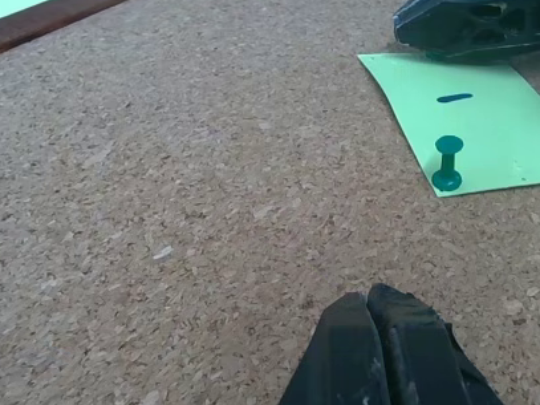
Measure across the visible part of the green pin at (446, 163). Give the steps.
True span ≈ 1.4 cm
Endpoints: (446, 190), (448, 136)
Apparent span = √((448 − 446)² + (190 − 136)²) = 54 px
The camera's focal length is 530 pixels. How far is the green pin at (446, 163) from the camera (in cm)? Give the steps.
Depth = focal length × true span ÷ apparent span = 530 × 1.4 ÷ 54 = 13.7 cm
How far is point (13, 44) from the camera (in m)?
0.177
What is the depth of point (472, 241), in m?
0.124
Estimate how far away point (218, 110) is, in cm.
15.6
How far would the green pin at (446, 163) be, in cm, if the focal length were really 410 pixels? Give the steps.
Depth = focal length × true span ÷ apparent span = 410 × 1.4 ÷ 54 = 10.6 cm
